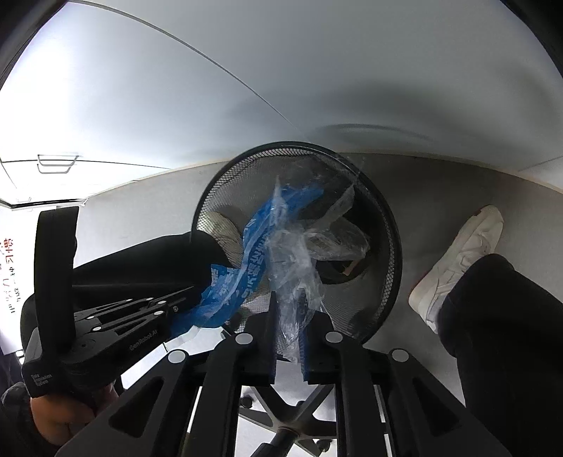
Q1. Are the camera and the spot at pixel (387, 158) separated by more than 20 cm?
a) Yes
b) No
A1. a) Yes

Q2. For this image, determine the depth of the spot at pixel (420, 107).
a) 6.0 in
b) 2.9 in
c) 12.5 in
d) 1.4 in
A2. a) 6.0 in

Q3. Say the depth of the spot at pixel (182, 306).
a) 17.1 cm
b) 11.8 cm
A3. a) 17.1 cm

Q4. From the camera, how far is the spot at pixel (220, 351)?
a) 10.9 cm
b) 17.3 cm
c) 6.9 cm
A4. c) 6.9 cm

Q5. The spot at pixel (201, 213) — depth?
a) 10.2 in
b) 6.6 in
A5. a) 10.2 in

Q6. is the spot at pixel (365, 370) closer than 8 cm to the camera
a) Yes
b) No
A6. a) Yes

